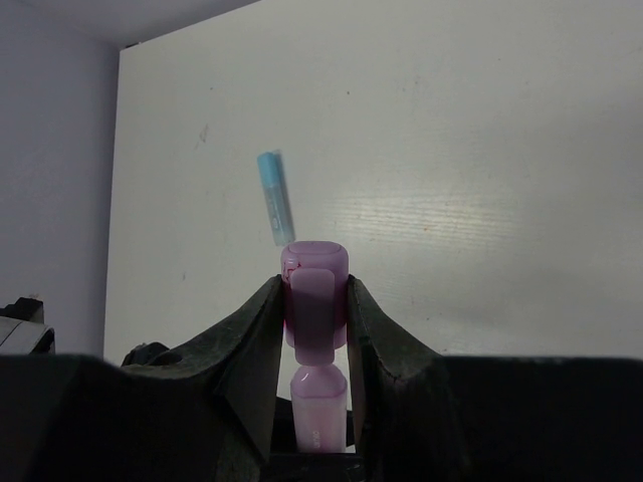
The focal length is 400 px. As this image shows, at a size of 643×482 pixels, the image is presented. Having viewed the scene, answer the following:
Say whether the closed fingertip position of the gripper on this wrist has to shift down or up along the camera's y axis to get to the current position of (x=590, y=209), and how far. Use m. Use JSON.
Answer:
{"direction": "up", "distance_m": 0.043}

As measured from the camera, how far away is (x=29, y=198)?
63.6cm

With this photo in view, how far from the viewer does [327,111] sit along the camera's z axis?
0.47m

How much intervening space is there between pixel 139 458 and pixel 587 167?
1.232 feet

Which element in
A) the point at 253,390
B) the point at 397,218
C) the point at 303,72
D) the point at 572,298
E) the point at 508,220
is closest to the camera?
the point at 253,390

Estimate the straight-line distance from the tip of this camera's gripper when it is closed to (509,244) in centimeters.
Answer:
26.6

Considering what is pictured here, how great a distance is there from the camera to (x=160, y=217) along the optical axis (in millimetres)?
635

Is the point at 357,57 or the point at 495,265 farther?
the point at 357,57

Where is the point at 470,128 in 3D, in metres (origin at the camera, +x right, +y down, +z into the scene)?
(0.135, -0.106, 0.377)

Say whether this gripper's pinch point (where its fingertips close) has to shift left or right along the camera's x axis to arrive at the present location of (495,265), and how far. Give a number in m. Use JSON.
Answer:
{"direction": "right", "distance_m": 0.157}

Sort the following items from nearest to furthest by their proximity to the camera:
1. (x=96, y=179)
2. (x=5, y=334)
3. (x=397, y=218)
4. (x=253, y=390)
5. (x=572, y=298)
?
(x=253, y=390) → (x=5, y=334) → (x=572, y=298) → (x=397, y=218) → (x=96, y=179)

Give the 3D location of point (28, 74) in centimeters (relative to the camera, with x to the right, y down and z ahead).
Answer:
(-48.2, -26.3, 62.6)

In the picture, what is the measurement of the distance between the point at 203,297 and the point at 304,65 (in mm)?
348

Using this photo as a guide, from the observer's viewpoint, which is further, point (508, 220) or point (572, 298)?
point (508, 220)

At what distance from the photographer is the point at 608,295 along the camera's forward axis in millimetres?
314

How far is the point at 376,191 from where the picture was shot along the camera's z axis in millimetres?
429

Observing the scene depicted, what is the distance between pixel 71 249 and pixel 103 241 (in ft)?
0.18

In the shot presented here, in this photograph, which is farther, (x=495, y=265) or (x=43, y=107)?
(x=43, y=107)

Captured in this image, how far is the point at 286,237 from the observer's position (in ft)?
1.58

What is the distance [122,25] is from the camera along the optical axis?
25.56 inches

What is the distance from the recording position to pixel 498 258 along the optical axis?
0.36 m

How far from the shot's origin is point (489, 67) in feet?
1.21

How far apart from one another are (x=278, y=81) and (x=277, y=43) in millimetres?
51

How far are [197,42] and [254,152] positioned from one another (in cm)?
22.1

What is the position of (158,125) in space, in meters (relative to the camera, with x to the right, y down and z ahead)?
(-0.281, -0.187, 0.644)

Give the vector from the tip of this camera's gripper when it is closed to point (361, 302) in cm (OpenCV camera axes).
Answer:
(1.4, 0.0, -3.4)

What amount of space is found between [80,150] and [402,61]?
0.59 meters
